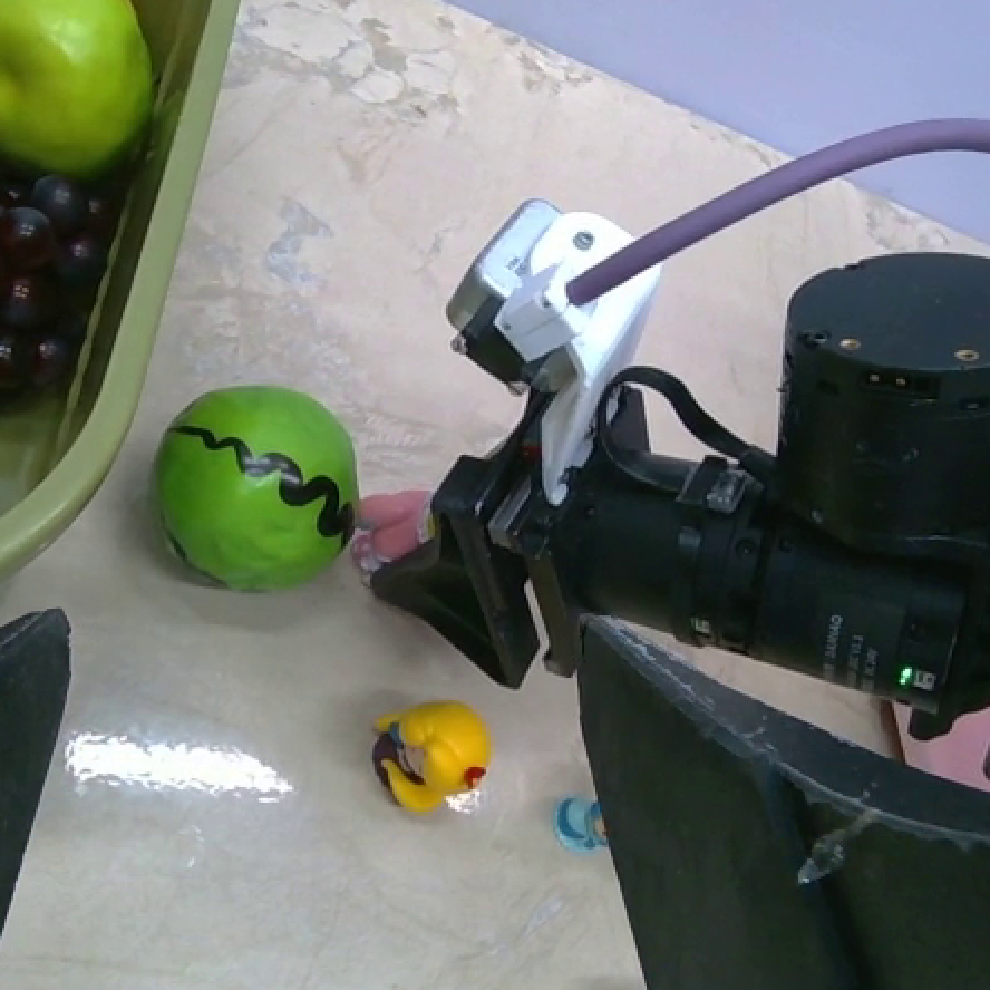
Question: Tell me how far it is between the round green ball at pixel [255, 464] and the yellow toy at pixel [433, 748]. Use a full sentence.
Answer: Between the round green ball at pixel [255, 464] and the yellow toy at pixel [433, 748], the distance is 12.2 centimetres.

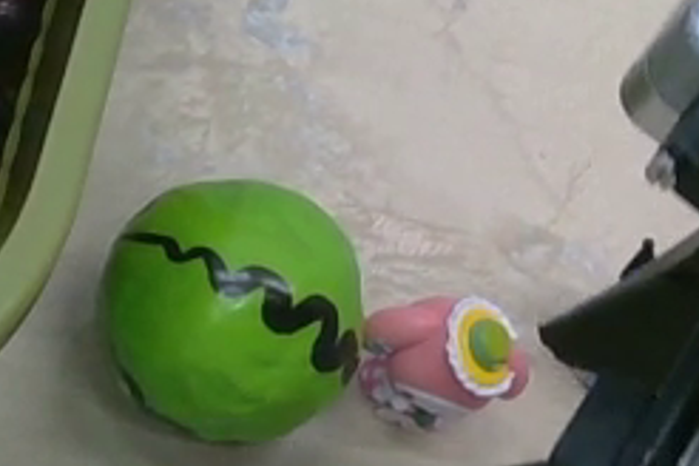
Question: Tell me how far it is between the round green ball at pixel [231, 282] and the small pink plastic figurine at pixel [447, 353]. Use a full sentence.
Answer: Between the round green ball at pixel [231, 282] and the small pink plastic figurine at pixel [447, 353], the distance is 8.1 centimetres.

